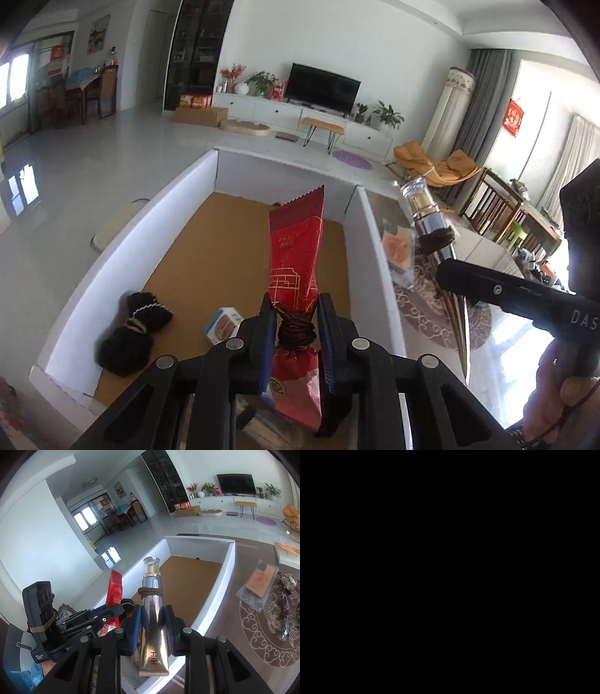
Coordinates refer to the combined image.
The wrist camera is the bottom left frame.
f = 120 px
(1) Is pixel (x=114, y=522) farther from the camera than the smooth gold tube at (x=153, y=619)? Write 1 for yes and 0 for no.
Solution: 1
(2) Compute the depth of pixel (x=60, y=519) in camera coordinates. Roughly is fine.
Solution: 118 cm
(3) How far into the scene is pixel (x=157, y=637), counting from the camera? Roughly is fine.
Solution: 10 cm
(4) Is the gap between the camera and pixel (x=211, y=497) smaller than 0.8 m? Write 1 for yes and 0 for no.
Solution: 0
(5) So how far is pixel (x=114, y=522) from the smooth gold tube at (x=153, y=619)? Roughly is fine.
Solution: 517 cm
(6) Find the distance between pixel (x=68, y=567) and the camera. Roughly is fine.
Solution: 153 cm
